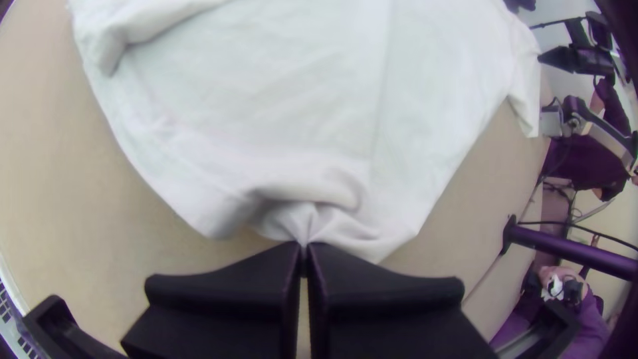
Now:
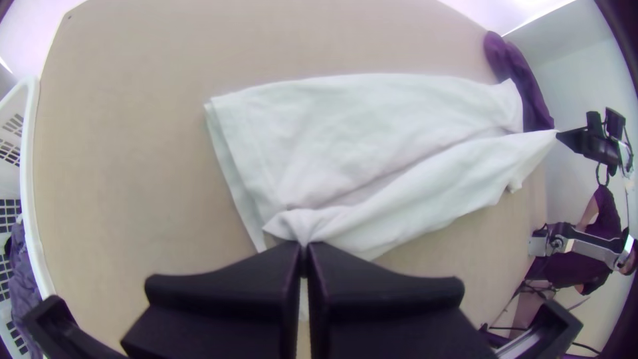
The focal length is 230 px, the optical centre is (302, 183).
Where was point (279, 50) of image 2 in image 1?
out of view
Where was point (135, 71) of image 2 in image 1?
out of view
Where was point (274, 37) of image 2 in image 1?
out of view
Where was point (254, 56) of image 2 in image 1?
out of view
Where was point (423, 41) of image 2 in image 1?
out of view
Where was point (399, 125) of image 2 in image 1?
out of view
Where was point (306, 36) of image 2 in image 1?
out of view
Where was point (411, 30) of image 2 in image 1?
out of view
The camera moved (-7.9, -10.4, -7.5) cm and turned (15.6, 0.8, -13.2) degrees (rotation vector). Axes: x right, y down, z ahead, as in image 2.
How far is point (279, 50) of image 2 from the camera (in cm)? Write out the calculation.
In image 1: out of view, so can't triangulate
Estimated depth ≈ 21.1 cm
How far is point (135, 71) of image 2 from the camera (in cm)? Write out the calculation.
In image 1: out of view, so can't triangulate
Estimated depth ≈ 16.4 cm
